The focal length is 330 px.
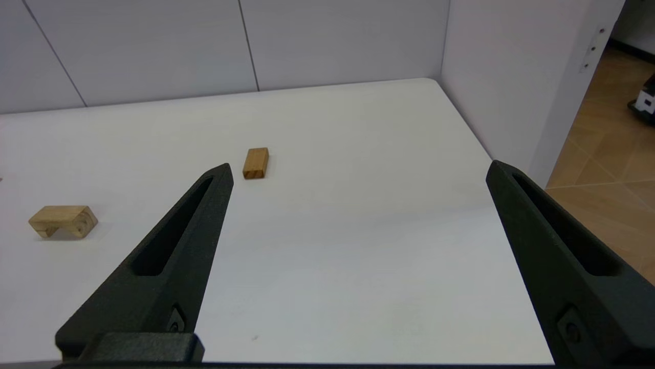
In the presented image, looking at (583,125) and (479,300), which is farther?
(583,125)

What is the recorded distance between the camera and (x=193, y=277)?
0.089 meters

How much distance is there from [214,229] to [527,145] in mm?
376

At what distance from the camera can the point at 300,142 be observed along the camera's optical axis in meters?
0.519

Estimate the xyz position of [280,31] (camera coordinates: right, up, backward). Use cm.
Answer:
(-8.8, 29.2, -61.7)

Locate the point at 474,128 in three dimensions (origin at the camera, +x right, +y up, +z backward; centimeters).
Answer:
(23.4, 9.3, -52.5)

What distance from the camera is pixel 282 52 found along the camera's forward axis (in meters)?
0.641

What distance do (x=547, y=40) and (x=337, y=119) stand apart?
0.320 meters

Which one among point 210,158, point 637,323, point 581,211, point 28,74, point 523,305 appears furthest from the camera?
point 581,211

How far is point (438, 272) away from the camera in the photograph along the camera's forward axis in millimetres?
312

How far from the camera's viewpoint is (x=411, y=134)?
0.514 meters

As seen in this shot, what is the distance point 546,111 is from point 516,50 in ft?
0.321

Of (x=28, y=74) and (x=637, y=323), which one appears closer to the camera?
(x=637, y=323)

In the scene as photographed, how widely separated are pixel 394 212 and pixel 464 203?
83mm

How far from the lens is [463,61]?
54.7 cm

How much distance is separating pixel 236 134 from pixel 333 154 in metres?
0.185

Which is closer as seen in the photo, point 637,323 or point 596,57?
point 637,323

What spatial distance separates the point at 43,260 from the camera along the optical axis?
369 millimetres

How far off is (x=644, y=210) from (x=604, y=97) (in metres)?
1.032

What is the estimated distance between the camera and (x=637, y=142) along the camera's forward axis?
1.589 meters

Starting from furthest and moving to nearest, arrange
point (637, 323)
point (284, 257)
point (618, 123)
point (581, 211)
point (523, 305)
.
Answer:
point (618, 123)
point (581, 211)
point (284, 257)
point (523, 305)
point (637, 323)

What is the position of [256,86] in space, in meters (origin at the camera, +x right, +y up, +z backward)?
(-0.147, 0.209, -0.686)

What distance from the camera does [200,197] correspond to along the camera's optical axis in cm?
10.5
